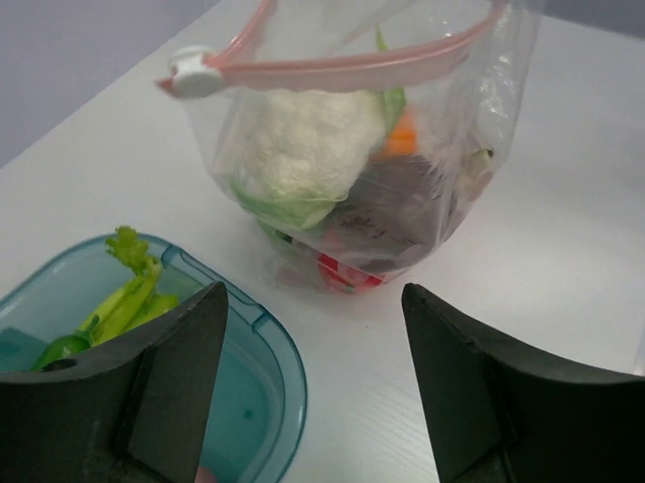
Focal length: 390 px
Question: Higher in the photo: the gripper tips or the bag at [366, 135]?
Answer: The bag at [366, 135]

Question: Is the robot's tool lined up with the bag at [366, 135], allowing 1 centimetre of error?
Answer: No

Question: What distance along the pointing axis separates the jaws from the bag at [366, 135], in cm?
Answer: 11.8 centimetres

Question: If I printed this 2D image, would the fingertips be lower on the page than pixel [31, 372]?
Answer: No

